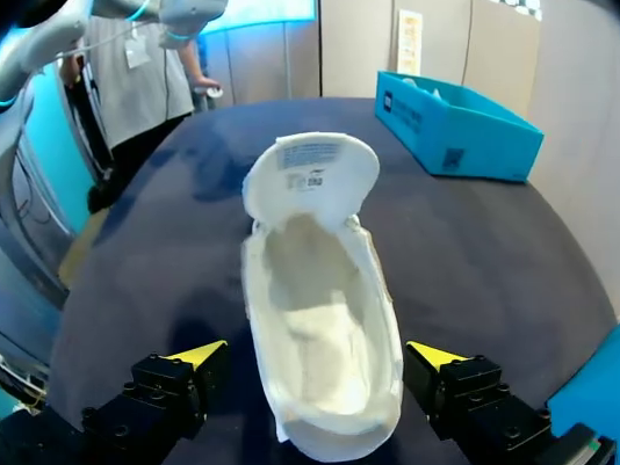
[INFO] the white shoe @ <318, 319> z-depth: 19.3 centimeters.
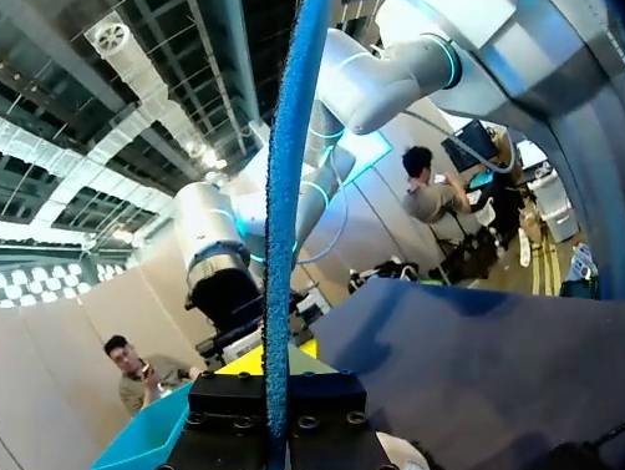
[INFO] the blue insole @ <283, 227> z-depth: 6.6 centimeters.
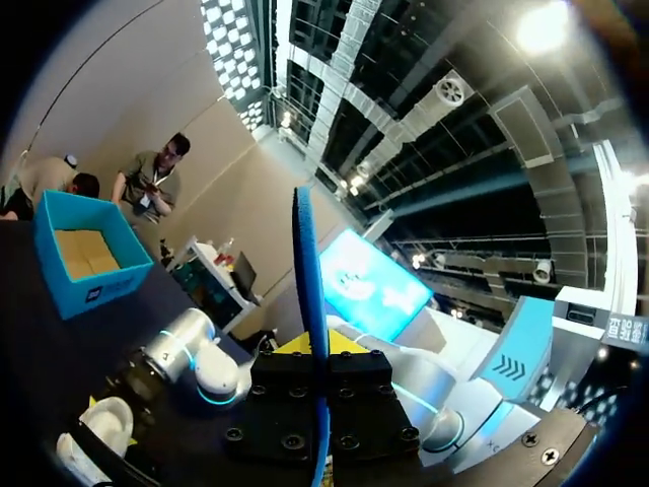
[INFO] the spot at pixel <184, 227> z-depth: 224.5 centimeters.
